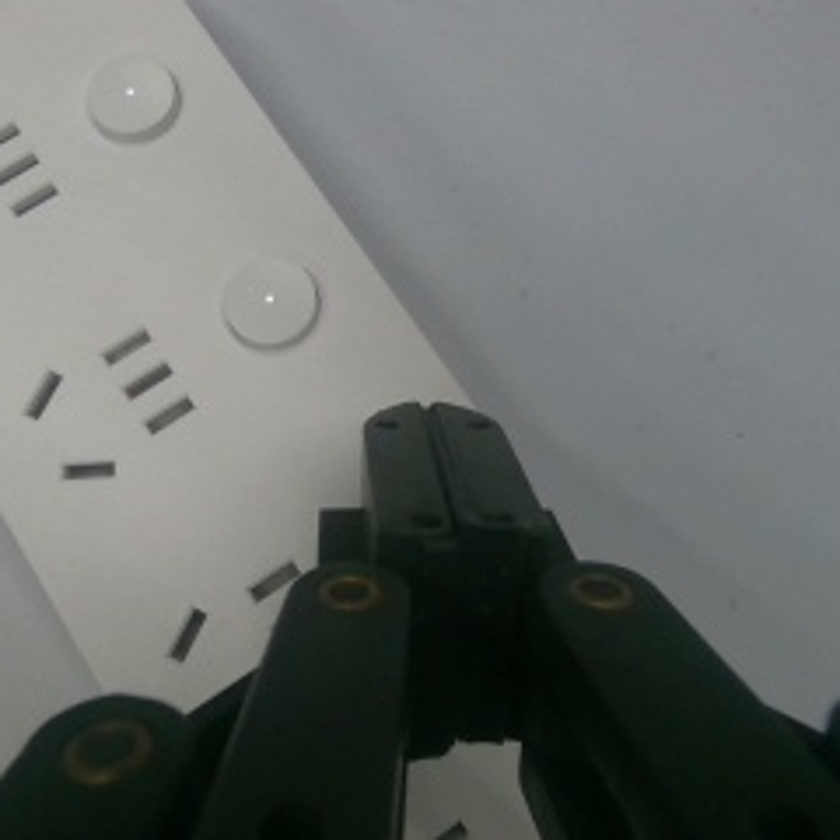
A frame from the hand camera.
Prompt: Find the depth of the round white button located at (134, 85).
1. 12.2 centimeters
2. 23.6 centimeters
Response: 1.

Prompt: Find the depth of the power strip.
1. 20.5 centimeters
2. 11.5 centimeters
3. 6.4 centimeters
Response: 2.

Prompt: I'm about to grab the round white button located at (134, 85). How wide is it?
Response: 1.4 centimeters

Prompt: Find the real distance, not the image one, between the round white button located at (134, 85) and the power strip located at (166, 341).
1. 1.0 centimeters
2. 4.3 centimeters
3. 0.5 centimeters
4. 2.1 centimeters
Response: 2.

